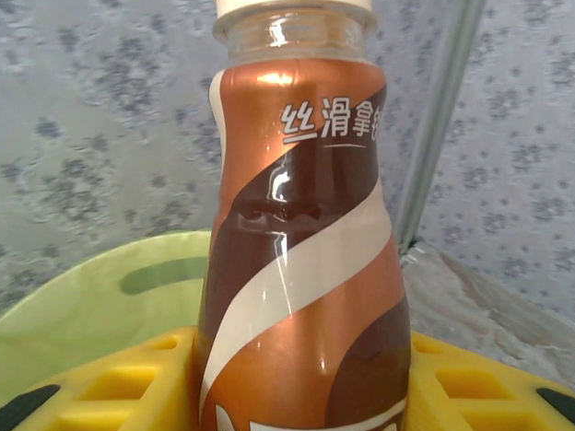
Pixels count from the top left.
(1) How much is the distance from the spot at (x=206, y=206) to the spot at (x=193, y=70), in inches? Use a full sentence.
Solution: The straight-line distance between the spot at (x=206, y=206) and the spot at (x=193, y=70) is 4.9 inches.
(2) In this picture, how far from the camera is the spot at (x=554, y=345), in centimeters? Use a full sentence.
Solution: Relative to the camera, the spot at (x=554, y=345) sits at a depth of 54.2 centimeters.
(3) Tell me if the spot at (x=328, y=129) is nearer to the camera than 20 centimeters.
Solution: yes
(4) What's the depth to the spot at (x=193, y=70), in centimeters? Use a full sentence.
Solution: From where the picture was taken, the spot at (x=193, y=70) is about 26.9 centimeters away.
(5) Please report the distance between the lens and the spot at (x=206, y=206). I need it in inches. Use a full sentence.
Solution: From the lens, the spot at (x=206, y=206) is about 13.5 inches away.
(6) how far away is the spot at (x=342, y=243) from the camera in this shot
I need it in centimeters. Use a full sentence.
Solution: The depth of the spot at (x=342, y=243) is 6.5 centimeters.
